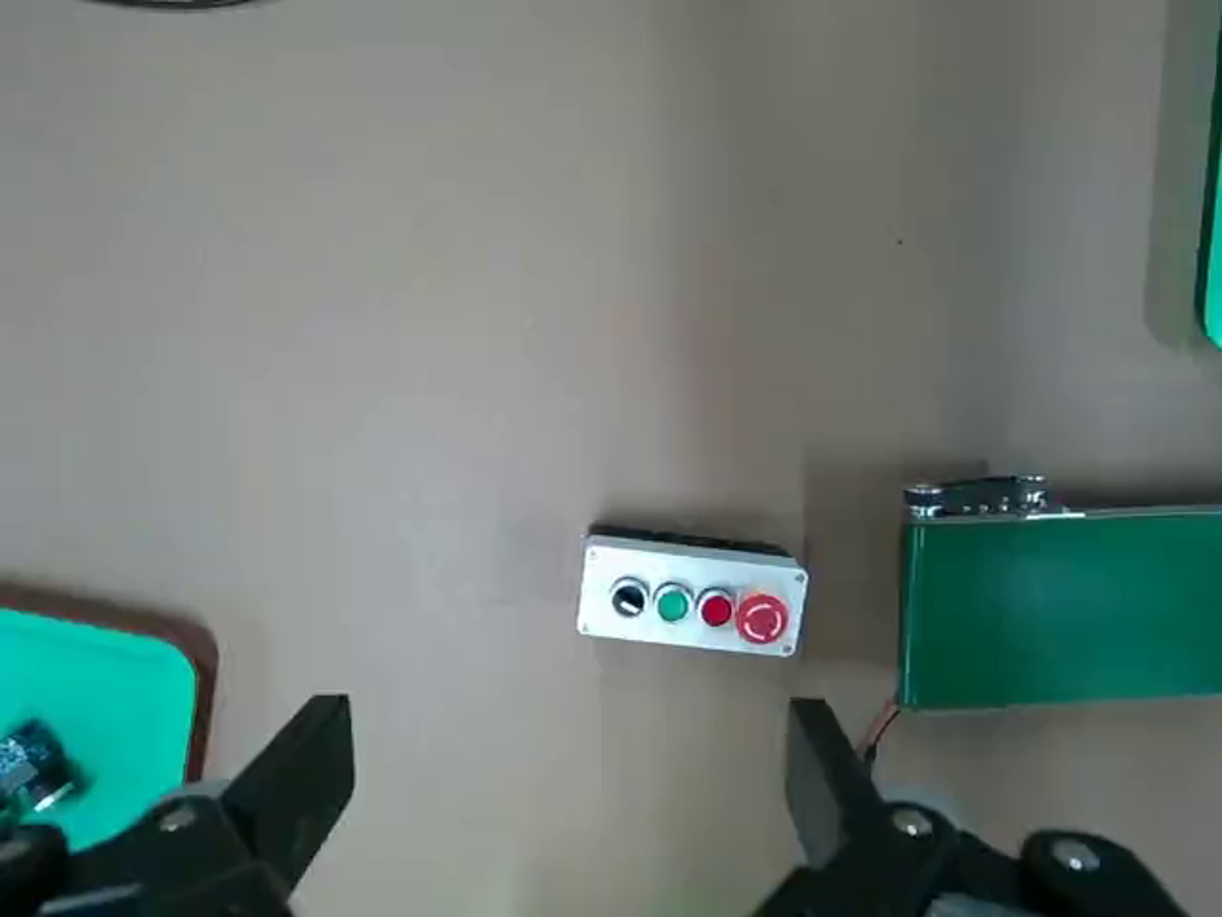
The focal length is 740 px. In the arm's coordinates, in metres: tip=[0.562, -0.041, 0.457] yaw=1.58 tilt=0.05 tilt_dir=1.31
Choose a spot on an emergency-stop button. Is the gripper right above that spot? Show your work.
Emergency-stop button: pixel (760, 619)
Spot straight below the gripper: (587, 452)
Offset right in the image: about 0.128 m
Offset up in the image: about -0.116 m
Image right, in the arm's axes = (cos(yaw), sin(yaw)) = (cos(1.58), sin(1.58)) = (-0.009, 1.000)
Image up, in the arm's axes = (-sin(yaw), cos(yaw)) = (-1.000, -0.009)
Move = offset right * image right + offset up * image up = 0.128 * (-0.009, 1.000) + (-0.116) * (-1.000, -0.009) = (0.115, 0.129) m
Target = tip + move = (0.562, -0.041) + (0.115, 0.129) = (0.677, 0.088) m
Length of the move = sqrt(0.115^2 + 0.129^2) = 0.173 m
Lined up (within 0.02 m)? 0.173 >= 0.02, so no
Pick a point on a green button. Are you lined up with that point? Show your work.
Green button: pixel (673, 606)
Spot straight below the gripper: (587, 452)
Offset right in the image: about 0.063 m
Offset up in the image: about -0.108 m
Image right, in the arm's axes = (cos(yaw), sin(yaw)) = (cos(1.58), sin(1.58)) = (-0.009, 1.000)
Image up, in the arm's axes = (-sin(yaw), cos(yaw)) = (-1.000, -0.009)
Move = offset right * image right + offset up * image up = 0.063 * (-0.009, 1.000) + (-0.108) * (-1.000, -0.009) = (0.107, 0.064) m
Target = tip + move = (0.562, -0.041) + (0.107, 0.064) = (0.669, 0.023) m
Length of the move = sqrt(0.107^2 + 0.064^2) = 0.125 m
Lined up (within 0.02 m)? 0.125 >= 0.02, so no
